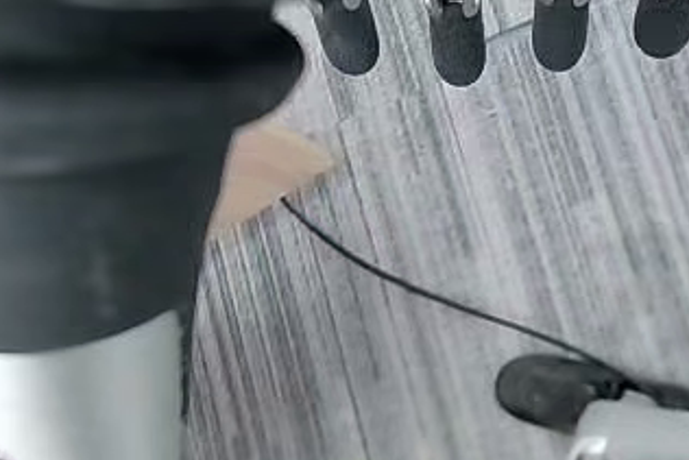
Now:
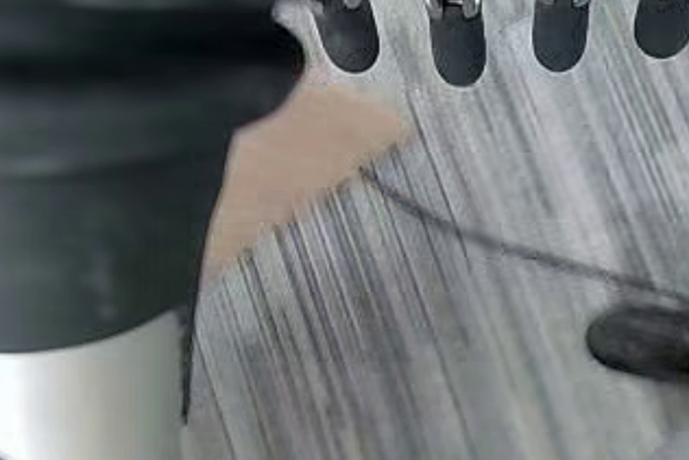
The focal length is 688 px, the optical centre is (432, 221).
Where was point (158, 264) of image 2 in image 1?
on the gripper
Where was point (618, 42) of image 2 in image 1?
[544, 88]
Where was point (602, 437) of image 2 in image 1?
out of view
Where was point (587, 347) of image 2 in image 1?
[496, 394]
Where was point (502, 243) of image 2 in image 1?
[420, 282]
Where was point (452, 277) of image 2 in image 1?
[369, 315]
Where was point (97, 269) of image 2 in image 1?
on the gripper
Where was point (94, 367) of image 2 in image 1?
on the gripper
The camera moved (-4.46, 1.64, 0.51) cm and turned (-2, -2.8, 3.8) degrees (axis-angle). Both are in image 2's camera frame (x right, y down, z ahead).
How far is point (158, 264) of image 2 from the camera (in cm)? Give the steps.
In image 1: it moves with the camera, so can't triangulate
Depth ~ 6.6 cm
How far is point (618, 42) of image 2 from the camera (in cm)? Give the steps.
In image 1: (544, 88)
Lens distortion: small
Without the rotation = (544, 88) rotated by (2, 2.8, -3.8) degrees = (570, 53)
Parallax in x = 570 - 618 = -48 px
Pixels from centre = 570 - 432 = 138 px
Depth = (focal length * move right - pixels from centre * move ahead) / parallax = (688 * (-4.46) - 138 * 0.51) / (-48) = (-3068.48 - 70.38) / (-48) = -3138.86 / (-48) = 65.4 cm
